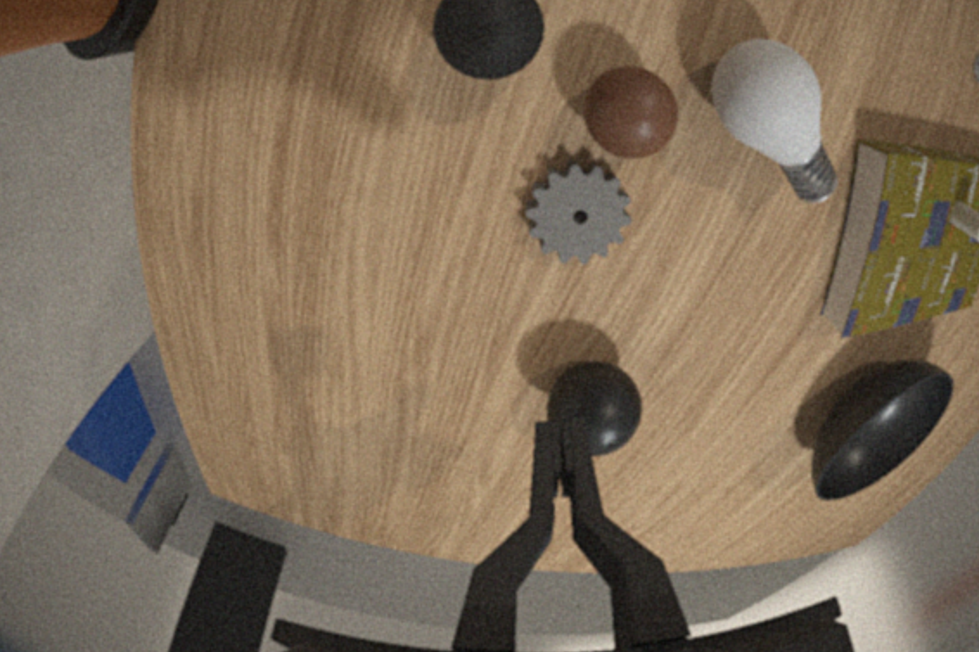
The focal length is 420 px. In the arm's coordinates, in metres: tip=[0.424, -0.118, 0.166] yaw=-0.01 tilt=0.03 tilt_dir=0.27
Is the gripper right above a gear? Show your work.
Gear: pixel (575, 196)
Spot straight below the gripper: (535, 254)
Offset right in the image: about 0.018 m
Offset up in the image: about 0.035 m
Image right, in the arm's axes = (cos(yaw), sin(yaw)) = (cos(-0.01), sin(-0.01)) = (1.000, -0.010)
Image up, in the arm's axes = (-sin(yaw), cos(yaw)) = (0.010, 1.000)
Move = offset right * image right + offset up * image up = 0.018 * (1.000, -0.010) + 0.035 * (0.010, 1.000) = (0.018, 0.035) m
Goal = tip + move = (0.424, -0.118) + (0.018, 0.035) = (0.442, -0.083) m
Distance to move = sqrt(0.018^2 + 0.035^2) = 0.039 m
Lined up (within 0.02 m)? 0.039 >= 0.02, so no
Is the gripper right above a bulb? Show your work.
Bulb: pixel (775, 113)
Spot straight below the gripper: (535, 254)
Offset right in the image: about 0.091 m
Offset up in the image: about 0.085 m
Image right, in the arm's axes = (cos(yaw), sin(yaw)) = (cos(-0.01), sin(-0.01)) = (1.000, -0.010)
Image up, in the arm's axes = (-sin(yaw), cos(yaw)) = (0.010, 1.000)
Move = offset right * image right + offset up * image up = 0.091 * (1.000, -0.010) + 0.085 * (0.010, 1.000) = (0.092, 0.084) m
Goal = tip + move = (0.424, -0.118) + (0.092, 0.084) = (0.516, -0.034) m
Distance to move = sqrt(0.092^2 + 0.084^2) = 0.125 m
Lined up (within 0.02 m)? 0.125 >= 0.02, so no
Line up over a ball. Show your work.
Ball: pixel (597, 403)
Spot straight below the gripper: (535, 254)
Offset right in the image: about 0.030 m
Offset up in the image: about -0.064 m
Image right, in the arm's axes = (cos(yaw), sin(yaw)) = (cos(-0.01), sin(-0.01)) = (1.000, -0.010)
Image up, in the arm's axes = (-sin(yaw), cos(yaw)) = (0.010, 1.000)
Move = offset right * image right + offset up * image up = 0.030 * (1.000, -0.010) + (-0.064) * (0.010, 1.000) = (0.029, -0.064) m
Goal = tip + move = (0.424, -0.118) + (0.029, -0.064) = (0.453, -0.182) m
Distance to move = sqrt(0.029^2 + (-0.064)^2) = 0.070 m
Lined up before moving (within 0.02 m)? 0.070 >= 0.02, so no
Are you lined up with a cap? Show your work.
Cap: pixel (969, 222)
Spot straight below the gripper: (535, 254)
Offset right in the image: about 0.279 m
Offset up in the image: about 0.049 m
Image right, in the arm's axes = (cos(yaw), sin(yaw)) = (cos(-0.01), sin(-0.01)) = (1.000, -0.010)
Image up, in the arm's axes = (-sin(yaw), cos(yaw)) = (0.010, 1.000)
Move = offset right * image right + offset up * image up = 0.279 * (1.000, -0.010) + 0.049 * (0.010, 1.000) = (0.279, 0.046) m
Goal = tip + move = (0.424, -0.118) + (0.279, 0.046) = (0.703, -0.072) m
Distance to move = sqrt(0.279^2 + 0.046^2) = 0.283 m
Lined up (within 0.02 m)? 0.283 >= 0.02, so no
